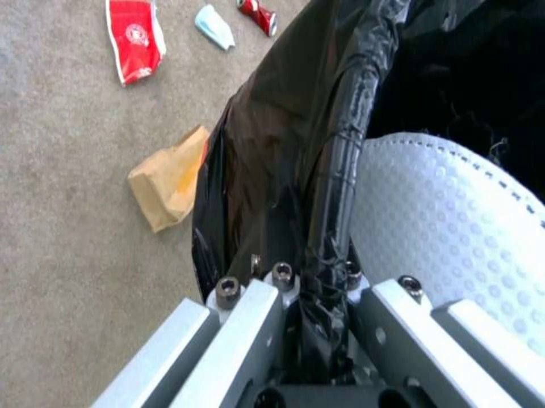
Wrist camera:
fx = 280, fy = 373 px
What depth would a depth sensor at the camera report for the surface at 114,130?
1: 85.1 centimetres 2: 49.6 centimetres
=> 2
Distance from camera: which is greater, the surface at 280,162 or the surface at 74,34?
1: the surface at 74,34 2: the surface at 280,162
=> 1
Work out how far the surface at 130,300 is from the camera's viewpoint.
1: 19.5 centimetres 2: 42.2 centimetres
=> 2
